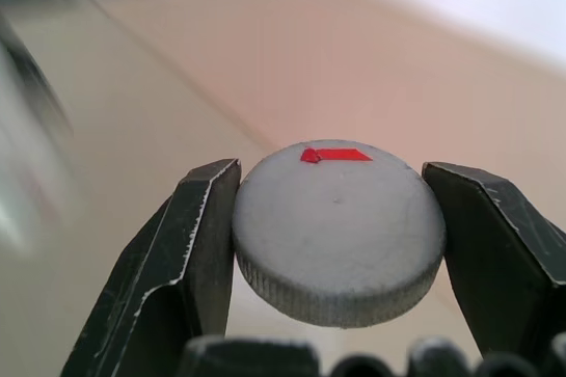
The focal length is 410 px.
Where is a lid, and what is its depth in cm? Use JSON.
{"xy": [338, 229], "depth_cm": 8.3}
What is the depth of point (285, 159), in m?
0.102
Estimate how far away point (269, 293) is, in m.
0.077
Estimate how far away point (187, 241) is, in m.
0.064
